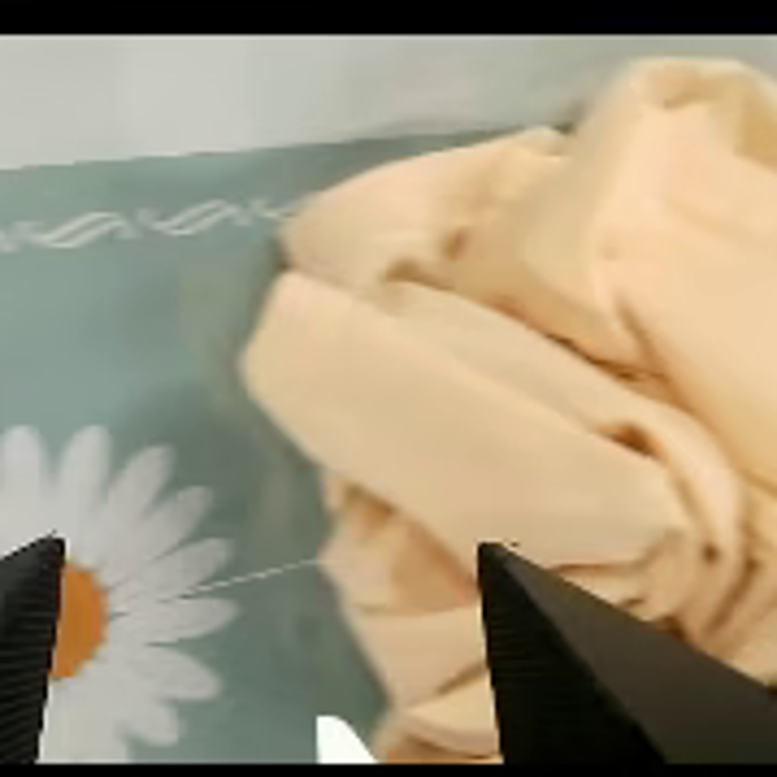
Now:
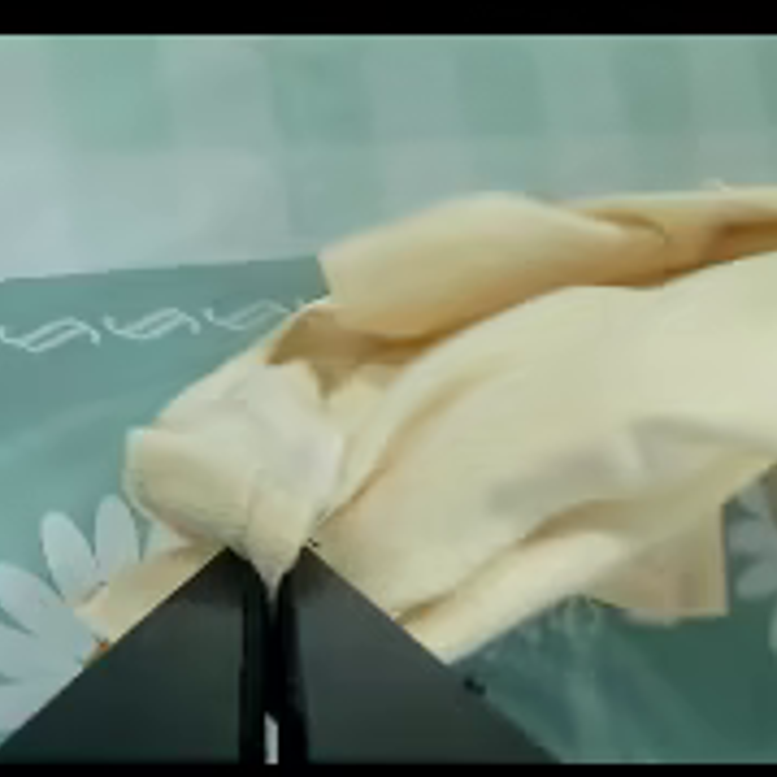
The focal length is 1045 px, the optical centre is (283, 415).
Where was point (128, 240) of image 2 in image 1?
[29, 129]
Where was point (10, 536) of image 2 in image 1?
out of view
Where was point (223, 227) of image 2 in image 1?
[146, 110]
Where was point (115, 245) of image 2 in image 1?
[13, 134]
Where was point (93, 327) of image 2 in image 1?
out of view
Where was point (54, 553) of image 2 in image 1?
out of view
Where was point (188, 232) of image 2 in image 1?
[104, 117]
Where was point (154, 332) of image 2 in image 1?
[62, 238]
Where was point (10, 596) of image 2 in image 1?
out of view
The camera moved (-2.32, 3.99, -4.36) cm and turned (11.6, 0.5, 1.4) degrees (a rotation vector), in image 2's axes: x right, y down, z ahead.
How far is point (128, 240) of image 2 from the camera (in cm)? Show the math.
In image 1: (29, 129)
Lens distortion: small
Without the rotation = (29, 129) rotated by (-11.6, -0.5, -1.4) degrees = (24, 353)
Shift in y = 353 - 240 = 113 px
Pixels from centre = 353 - 415 = -62 px
Depth = (focal length * move down - pixels from centre * move ahead) / shift = (1045 * 3.99 - (-62) * (-4.36)) / 113 = (4169.55 - 270.32) / 113 = 3899.23 / 113 = 34.5 cm
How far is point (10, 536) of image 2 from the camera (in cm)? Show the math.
In image 1: out of view, so can't triangulate
Depth by eye ≈ 32.0 cm
